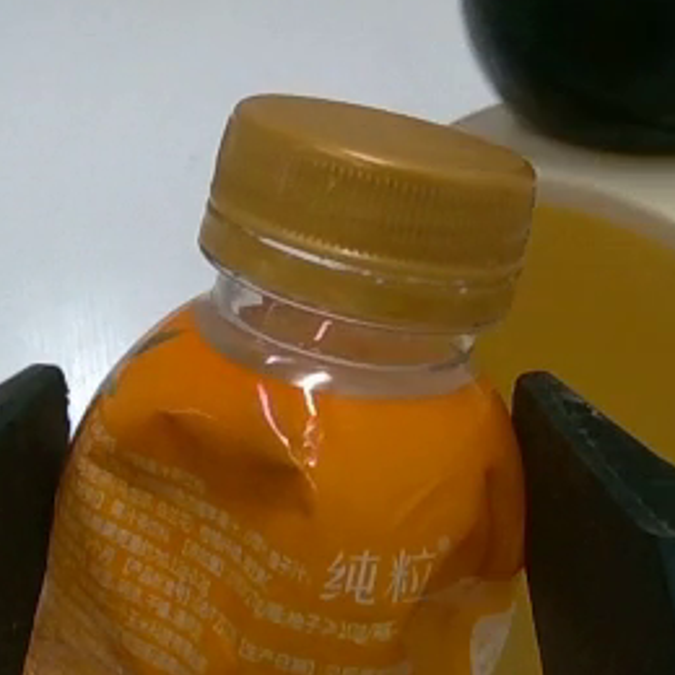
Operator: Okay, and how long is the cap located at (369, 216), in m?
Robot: ~0.039 m.
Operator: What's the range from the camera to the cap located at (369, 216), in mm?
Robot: ~115 mm.
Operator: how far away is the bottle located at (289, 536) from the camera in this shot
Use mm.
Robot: ~110 mm.
